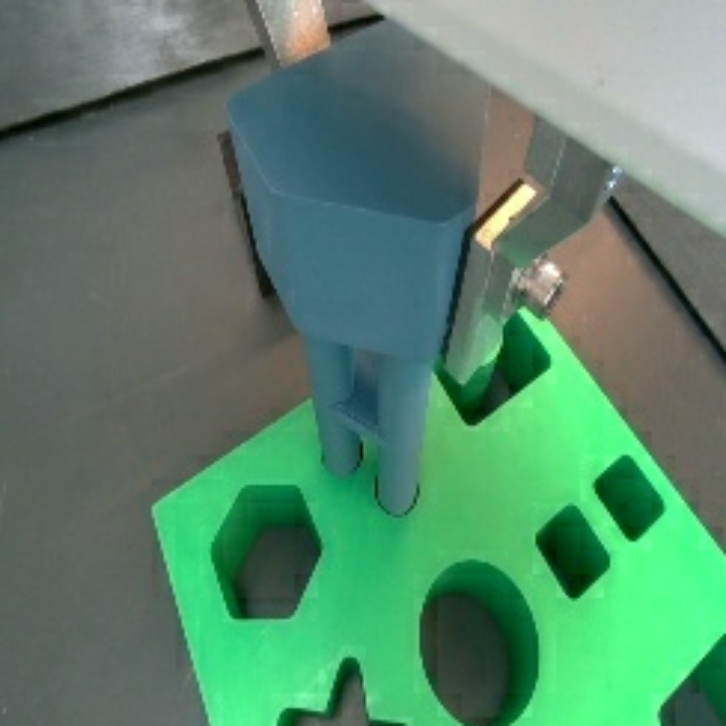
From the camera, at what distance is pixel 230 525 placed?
9.18 inches

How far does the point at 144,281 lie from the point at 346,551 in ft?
0.768

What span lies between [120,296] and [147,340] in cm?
4.1

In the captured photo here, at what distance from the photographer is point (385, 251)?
0.122m

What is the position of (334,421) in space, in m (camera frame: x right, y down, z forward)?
(-0.012, 0.019, 0.204)

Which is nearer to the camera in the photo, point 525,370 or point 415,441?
point 415,441

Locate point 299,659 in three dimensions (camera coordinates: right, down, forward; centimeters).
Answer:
(-2.8, 9.6, 20.1)

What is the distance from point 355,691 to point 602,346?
0.237 meters

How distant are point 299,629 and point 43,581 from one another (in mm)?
163

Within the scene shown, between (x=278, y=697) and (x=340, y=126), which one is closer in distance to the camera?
(x=340, y=126)

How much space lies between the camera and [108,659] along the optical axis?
9.61 inches

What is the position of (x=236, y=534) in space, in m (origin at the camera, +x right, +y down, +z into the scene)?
(-0.066, 0.067, 0.242)

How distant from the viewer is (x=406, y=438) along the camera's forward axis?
0.624ft

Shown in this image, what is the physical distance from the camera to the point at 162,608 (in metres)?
0.255

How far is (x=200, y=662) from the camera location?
0.656 ft

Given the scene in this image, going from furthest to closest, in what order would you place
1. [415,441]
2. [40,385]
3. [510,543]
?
[40,385], [510,543], [415,441]

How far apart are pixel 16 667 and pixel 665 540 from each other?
0.334 m

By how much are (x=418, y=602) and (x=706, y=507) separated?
19.6 cm

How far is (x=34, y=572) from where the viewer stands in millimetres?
262

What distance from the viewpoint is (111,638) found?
0.815 feet

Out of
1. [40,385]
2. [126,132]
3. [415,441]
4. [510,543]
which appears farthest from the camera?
[126,132]

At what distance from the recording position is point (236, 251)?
36.3 centimetres

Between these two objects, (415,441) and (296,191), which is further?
(415,441)
